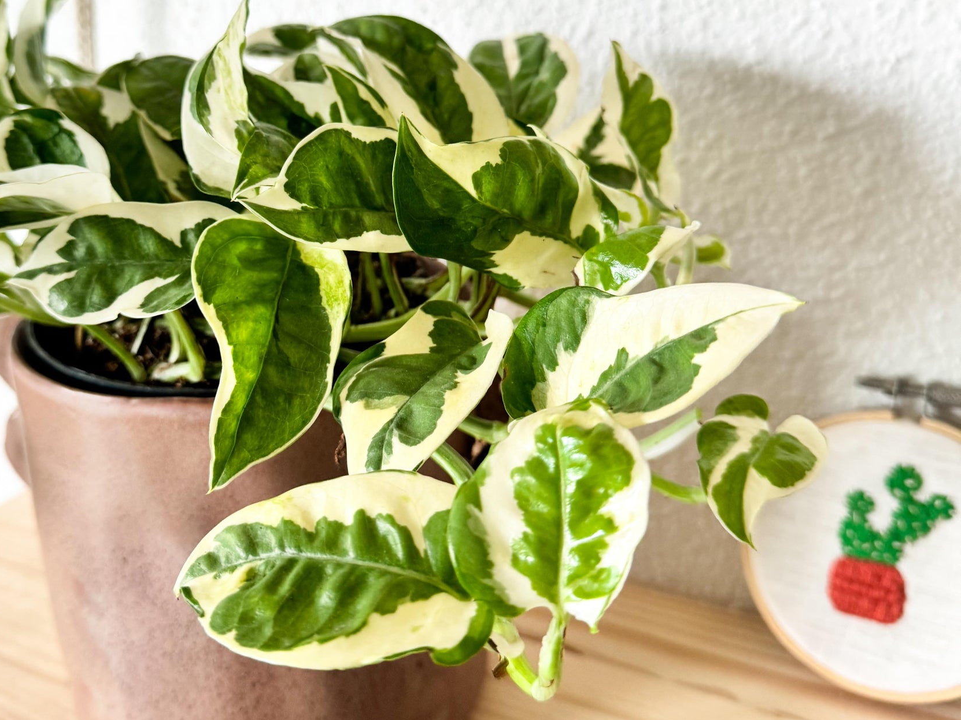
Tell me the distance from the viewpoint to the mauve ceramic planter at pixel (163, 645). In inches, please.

19.6 in.

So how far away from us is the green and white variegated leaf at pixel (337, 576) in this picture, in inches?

15.3 in.

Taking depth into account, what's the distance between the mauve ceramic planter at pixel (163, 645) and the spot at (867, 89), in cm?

31.3 cm.

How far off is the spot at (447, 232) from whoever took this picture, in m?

0.403 m.

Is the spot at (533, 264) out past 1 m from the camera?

No.

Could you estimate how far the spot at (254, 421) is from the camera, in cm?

40.0 cm.

